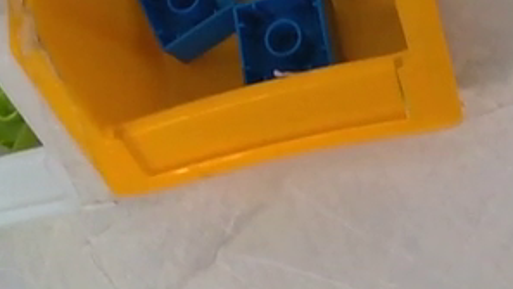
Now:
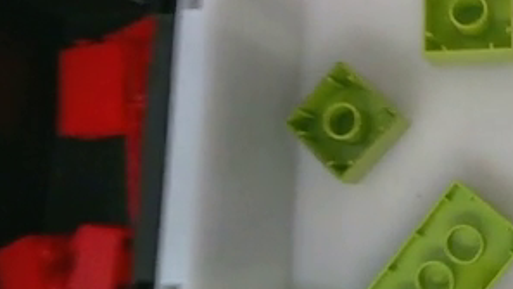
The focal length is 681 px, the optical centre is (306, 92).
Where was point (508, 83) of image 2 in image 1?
out of view
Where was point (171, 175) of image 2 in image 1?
out of view
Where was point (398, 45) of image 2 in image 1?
out of view
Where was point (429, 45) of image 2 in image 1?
out of view
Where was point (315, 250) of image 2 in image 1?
out of view
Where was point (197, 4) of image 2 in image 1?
out of view
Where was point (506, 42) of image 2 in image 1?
out of view
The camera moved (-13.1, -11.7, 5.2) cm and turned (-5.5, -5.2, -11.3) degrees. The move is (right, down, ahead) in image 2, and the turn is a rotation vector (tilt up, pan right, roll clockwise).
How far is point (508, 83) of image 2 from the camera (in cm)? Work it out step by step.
Match in image 1: out of view, so can't triangulate
Estimated depth ≈ 24.7 cm
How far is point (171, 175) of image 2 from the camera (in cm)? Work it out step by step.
Match in image 1: out of view, so can't triangulate
Estimated depth ≈ 20.4 cm
